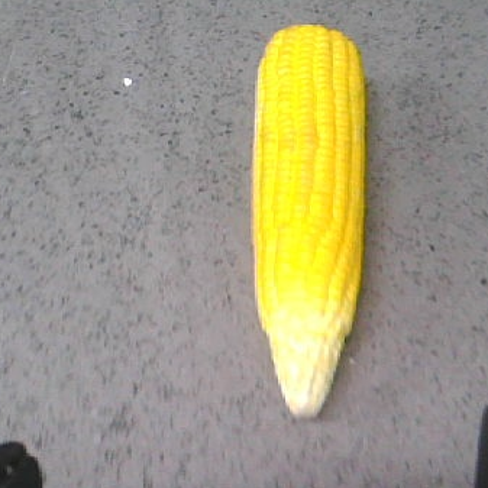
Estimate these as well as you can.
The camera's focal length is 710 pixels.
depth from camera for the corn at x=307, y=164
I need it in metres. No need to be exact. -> 0.29
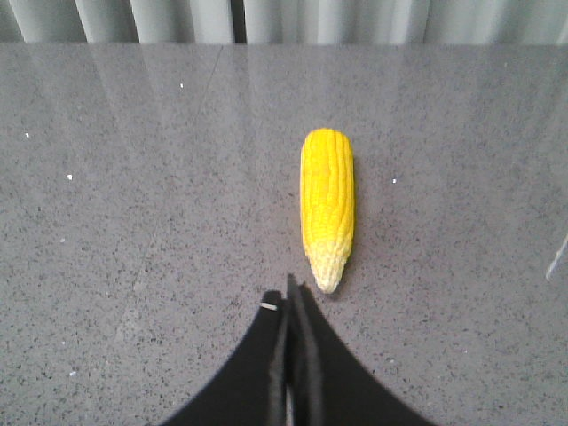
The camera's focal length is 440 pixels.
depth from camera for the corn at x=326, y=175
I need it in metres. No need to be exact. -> 0.38
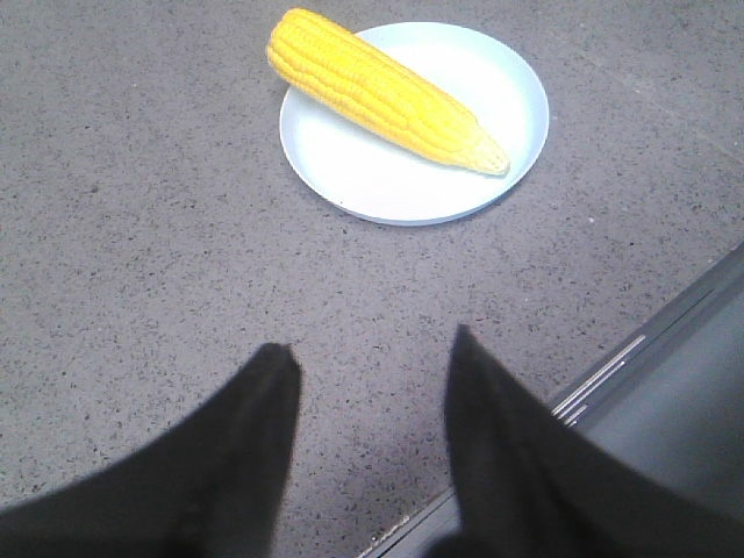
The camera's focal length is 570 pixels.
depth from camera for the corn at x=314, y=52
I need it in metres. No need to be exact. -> 0.37
